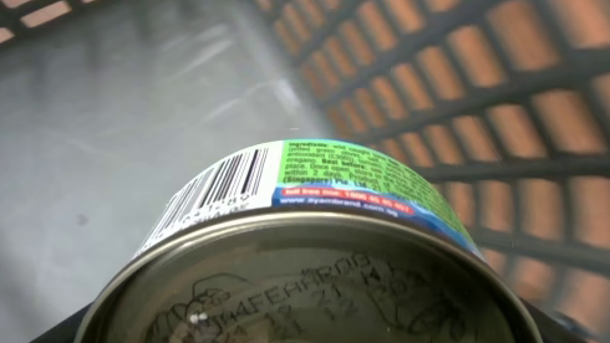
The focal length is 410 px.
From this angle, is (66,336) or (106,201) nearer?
(66,336)

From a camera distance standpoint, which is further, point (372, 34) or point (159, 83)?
point (159, 83)

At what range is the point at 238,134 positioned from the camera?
291mm

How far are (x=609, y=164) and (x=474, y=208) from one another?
0.073m

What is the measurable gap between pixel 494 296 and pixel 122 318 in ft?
0.190

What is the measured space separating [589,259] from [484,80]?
0.254ft

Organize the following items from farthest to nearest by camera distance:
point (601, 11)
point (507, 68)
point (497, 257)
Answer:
point (497, 257), point (507, 68), point (601, 11)

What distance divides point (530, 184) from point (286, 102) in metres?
0.180

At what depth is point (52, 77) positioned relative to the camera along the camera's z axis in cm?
26.2

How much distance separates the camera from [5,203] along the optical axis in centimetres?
25.5

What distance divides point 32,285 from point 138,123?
4.75 inches

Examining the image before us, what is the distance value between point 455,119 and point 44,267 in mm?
261

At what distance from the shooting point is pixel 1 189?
25.5cm

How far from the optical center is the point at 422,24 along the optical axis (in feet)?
0.553

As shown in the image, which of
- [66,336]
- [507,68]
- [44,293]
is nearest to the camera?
[66,336]

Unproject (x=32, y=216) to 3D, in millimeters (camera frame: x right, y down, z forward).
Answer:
(-172, 29, 258)

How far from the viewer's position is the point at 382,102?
0.225 meters

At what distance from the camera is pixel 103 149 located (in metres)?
0.269

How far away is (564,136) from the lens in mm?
142

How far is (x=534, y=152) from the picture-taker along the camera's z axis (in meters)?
0.156

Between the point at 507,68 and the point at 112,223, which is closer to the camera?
the point at 507,68

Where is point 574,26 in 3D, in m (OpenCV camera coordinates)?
(0.082, -0.044, 0.118)

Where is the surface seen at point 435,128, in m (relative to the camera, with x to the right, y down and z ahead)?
(0.065, -0.022, 0.201)
